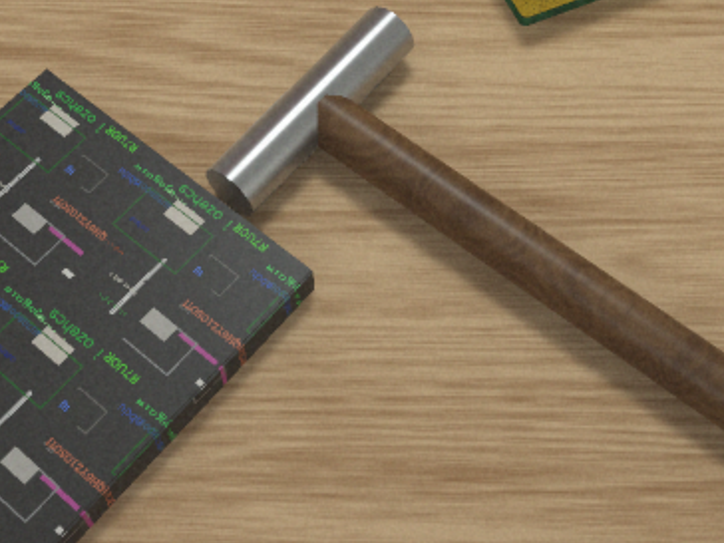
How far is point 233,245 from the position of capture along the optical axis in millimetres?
532

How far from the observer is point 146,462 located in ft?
1.652

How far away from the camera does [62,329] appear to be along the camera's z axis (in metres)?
0.515

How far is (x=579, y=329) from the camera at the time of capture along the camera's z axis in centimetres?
52.4

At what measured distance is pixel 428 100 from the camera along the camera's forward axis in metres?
0.584

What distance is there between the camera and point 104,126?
55.8cm

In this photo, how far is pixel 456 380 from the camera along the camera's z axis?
524mm

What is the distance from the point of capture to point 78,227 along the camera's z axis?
0.536 meters
